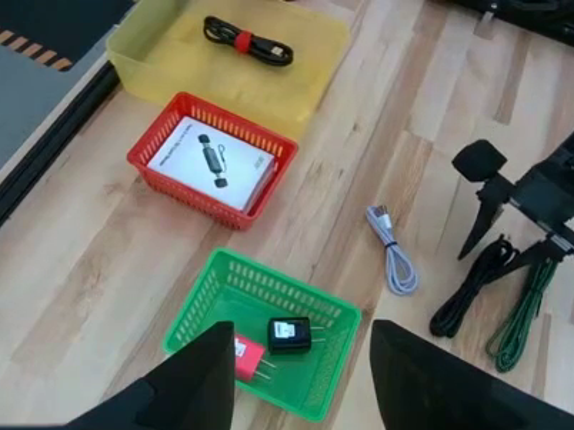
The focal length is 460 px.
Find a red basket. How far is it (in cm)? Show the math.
Location: (187, 106)
Edge pixels: (149, 128), (273, 190)
Size in the image = sqrt((273 - 149)**2 + (190 - 128)**2) = 139 px
Actual size ~ 15.1 cm
Distance from the camera = focal length * actual size / size in the image = 460 * 15.1 / 139 = 50.0 cm
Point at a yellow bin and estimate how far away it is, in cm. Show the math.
Location: (286, 90)
Edge pixels: (120, 26), (328, 80)
Size in the image = sqrt((328 - 120)**2 + (80 - 26)**2) = 215 px
Actual size ~ 27.5 cm
Distance from the camera = focal length * actual size / size in the image = 460 * 27.5 / 215 = 58.8 cm
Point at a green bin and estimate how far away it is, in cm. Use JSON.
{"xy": [242, 293], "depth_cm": 48.4}
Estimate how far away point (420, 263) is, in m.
0.53
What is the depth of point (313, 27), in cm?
66.4
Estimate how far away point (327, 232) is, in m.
0.53
